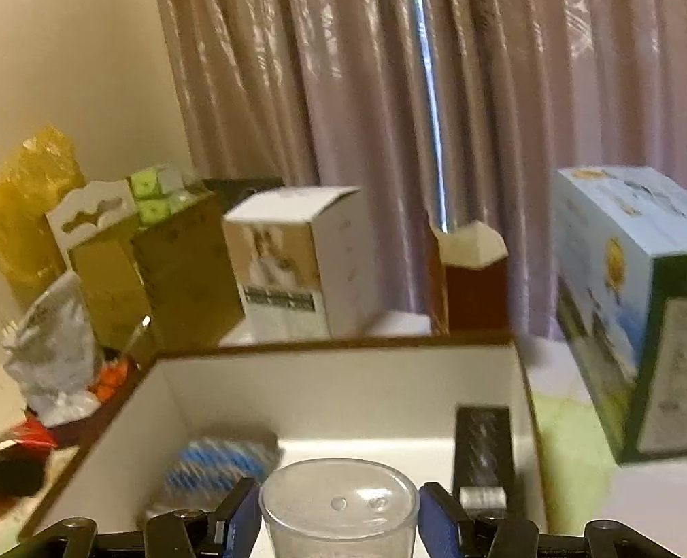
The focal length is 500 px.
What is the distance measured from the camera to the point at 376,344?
427 millimetres

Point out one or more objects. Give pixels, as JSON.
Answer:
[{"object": "red packet", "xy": [24, 436]}, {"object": "small clear plastic cup", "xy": [341, 539]}]

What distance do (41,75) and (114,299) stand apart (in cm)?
95.3

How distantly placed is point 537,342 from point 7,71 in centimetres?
175.1

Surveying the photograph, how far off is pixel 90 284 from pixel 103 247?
12.8 centimetres

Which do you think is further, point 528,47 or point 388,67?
point 388,67

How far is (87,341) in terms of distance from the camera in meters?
1.137

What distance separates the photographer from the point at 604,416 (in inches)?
16.72

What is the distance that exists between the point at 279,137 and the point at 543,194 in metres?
0.847

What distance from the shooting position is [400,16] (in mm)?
1277

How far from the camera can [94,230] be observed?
142.5cm

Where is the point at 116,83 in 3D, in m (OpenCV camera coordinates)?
(-0.847, -0.780, 1.716)

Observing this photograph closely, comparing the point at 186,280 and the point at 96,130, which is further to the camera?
the point at 96,130

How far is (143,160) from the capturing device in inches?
74.05

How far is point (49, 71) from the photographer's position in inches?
58.23

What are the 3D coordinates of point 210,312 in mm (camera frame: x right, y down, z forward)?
(-369, 88, 1385)

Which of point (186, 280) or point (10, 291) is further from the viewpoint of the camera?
point (10, 291)

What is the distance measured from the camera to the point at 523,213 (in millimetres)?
1337
